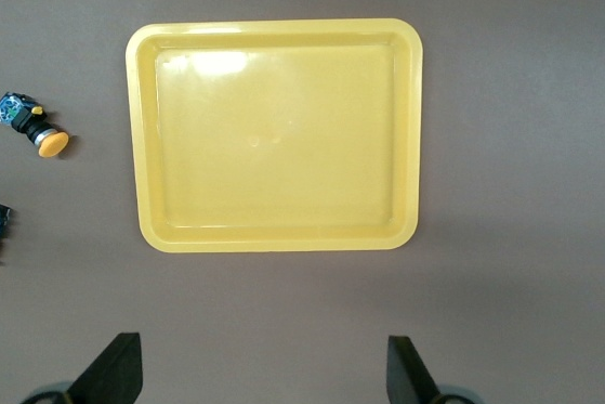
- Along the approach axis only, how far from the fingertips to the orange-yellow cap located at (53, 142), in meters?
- approximately 0.340 m
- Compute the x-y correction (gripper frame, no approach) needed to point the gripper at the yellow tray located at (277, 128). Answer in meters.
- 0.008 m left, then 0.096 m up
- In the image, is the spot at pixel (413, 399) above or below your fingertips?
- below
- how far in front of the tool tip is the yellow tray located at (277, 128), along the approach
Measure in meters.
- approximately 0.358 m
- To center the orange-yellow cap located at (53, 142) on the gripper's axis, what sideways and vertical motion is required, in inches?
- 10.7 in left, then 3.2 in up
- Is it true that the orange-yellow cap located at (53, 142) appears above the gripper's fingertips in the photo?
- yes
